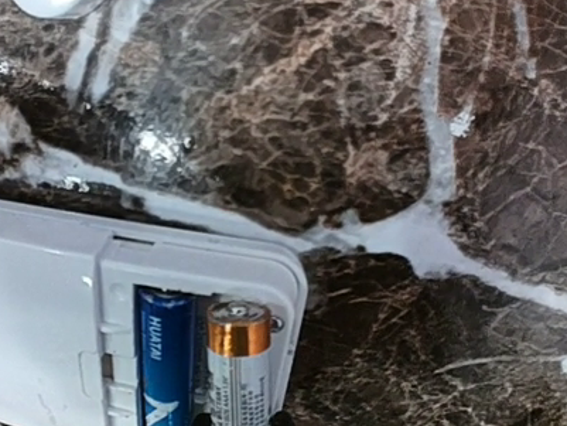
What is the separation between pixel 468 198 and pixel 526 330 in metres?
0.04

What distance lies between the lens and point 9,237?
0.07 metres

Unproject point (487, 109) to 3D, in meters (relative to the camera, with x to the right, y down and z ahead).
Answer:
(0.036, -0.018, 0.079)

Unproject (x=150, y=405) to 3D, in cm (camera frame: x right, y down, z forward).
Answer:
(-2.6, 3.9, 9.1)

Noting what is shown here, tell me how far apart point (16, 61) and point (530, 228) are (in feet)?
0.34

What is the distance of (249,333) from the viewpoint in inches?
2.77

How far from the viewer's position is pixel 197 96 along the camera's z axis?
80mm

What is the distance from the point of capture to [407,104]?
0.08 m

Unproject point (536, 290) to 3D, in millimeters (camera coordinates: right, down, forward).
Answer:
(54, 17, 94)

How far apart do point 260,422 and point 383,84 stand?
0.06 metres

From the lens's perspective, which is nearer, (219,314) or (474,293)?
(219,314)

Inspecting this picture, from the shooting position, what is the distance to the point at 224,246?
84 mm

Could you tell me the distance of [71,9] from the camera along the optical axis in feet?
0.22

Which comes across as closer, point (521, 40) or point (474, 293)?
point (521, 40)

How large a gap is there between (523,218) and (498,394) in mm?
47

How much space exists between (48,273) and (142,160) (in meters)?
0.03

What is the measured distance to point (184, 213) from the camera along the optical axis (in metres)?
0.09

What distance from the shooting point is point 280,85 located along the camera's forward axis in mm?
79

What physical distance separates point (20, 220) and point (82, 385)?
3.5cm

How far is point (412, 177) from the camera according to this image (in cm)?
8.4
